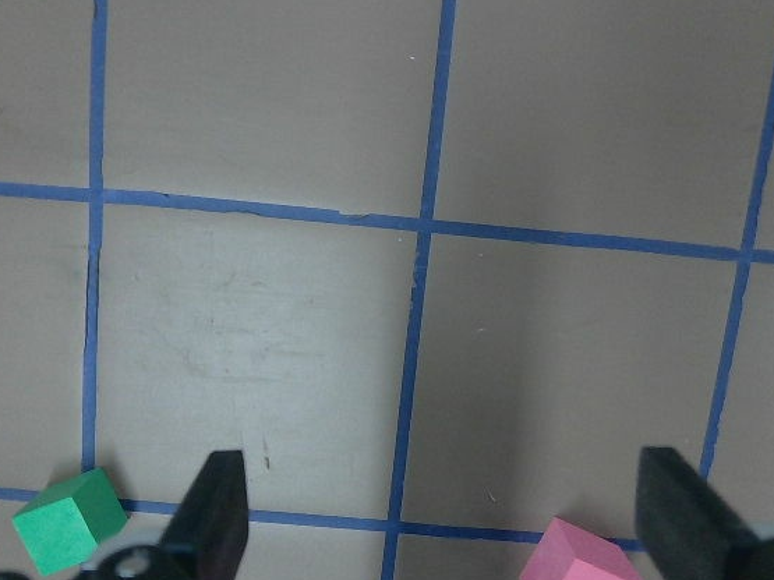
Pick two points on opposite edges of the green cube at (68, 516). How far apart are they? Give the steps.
Physical span ≈ 5.9 cm
Opposite edges: (53, 486), (89, 557)
Span in the image = √((89 - 53)² + (557 - 486)²) = 80 px
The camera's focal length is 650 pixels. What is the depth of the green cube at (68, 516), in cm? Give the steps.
Depth = focal length × physical span / span in the image = 650 × 5.9 / 80 = 47.9 cm
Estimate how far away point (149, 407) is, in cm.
48.8
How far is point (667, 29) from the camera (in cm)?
45.4
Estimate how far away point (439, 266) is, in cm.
47.7
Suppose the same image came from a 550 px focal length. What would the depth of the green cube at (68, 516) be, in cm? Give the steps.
Depth = focal length × physical span / span in the image = 550 × 5.9 / 80 = 40.6 cm
